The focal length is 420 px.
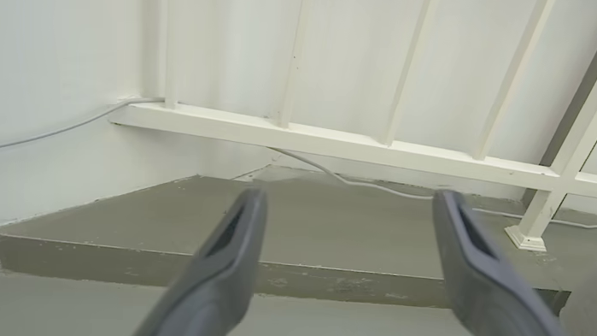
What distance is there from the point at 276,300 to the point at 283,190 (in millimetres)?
272

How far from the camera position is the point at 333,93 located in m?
1.006

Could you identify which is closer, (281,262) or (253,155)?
(281,262)

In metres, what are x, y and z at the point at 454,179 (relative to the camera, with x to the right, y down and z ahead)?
(0.414, 0.029, 1.079)

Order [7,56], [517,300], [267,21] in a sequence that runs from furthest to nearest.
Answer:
[267,21] → [7,56] → [517,300]

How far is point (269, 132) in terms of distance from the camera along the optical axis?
0.750 meters

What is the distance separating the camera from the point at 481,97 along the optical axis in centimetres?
103.3

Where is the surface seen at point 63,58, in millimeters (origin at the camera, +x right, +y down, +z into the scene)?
(-333, -156, 620)

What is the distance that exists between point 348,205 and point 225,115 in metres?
0.348

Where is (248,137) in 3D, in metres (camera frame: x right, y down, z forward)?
(-0.087, -0.054, 0.753)

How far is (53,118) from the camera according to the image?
65.2 cm

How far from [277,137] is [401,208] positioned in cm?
37.7

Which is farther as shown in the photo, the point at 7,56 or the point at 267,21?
the point at 267,21

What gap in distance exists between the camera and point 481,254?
0.260 feet

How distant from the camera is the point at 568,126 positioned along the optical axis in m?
1.042

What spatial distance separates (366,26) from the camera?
93.2 centimetres

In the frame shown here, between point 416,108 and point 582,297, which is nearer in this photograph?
point 582,297

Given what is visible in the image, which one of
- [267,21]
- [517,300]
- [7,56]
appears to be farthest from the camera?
[267,21]

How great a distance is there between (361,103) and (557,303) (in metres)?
0.613

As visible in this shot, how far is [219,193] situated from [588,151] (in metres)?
0.763

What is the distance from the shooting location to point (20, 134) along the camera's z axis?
62.8 cm

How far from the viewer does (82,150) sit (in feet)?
2.336

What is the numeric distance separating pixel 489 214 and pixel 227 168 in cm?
64.6
